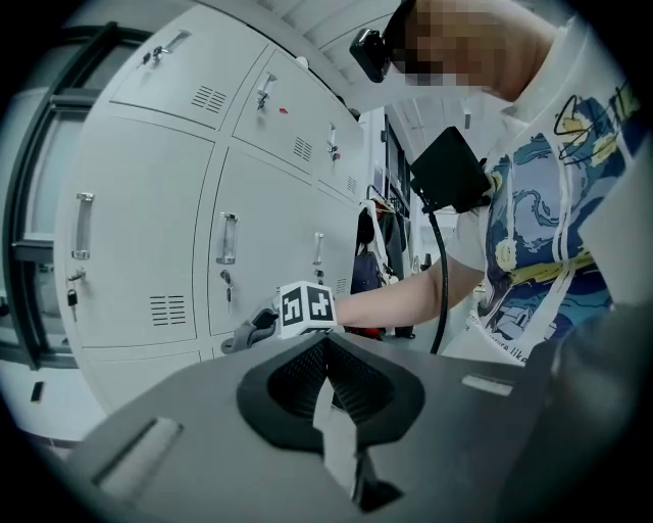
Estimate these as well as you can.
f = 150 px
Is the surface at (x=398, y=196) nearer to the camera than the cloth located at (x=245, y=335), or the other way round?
The cloth located at (x=245, y=335)
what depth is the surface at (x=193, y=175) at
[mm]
About 220 millimeters
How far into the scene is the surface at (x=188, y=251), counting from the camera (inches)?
About 9.3 inches
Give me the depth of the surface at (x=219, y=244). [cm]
About 28.4 centimeters
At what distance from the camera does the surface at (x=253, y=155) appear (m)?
About 0.305 meters
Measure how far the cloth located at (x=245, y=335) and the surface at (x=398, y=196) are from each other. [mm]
About 4233 millimeters
